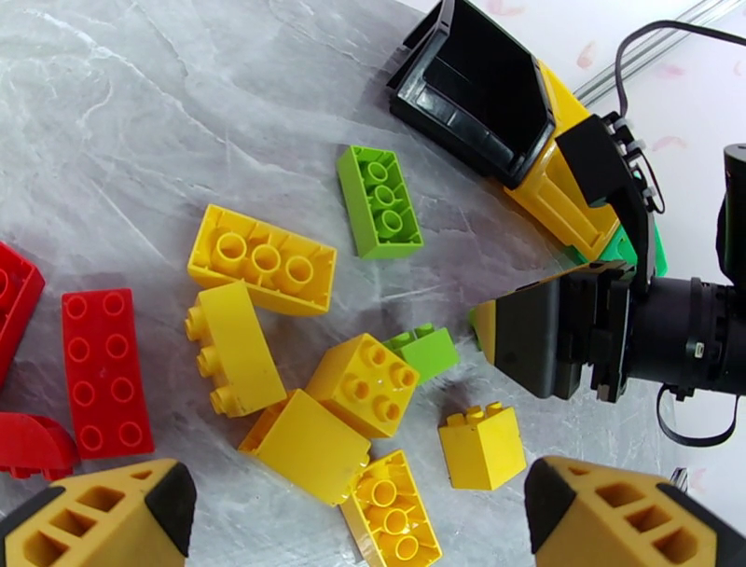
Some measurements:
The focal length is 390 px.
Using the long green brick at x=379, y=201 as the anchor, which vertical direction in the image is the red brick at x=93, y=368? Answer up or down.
down

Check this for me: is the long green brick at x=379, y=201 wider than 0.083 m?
nope

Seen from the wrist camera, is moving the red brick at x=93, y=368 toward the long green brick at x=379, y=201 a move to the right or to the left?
right

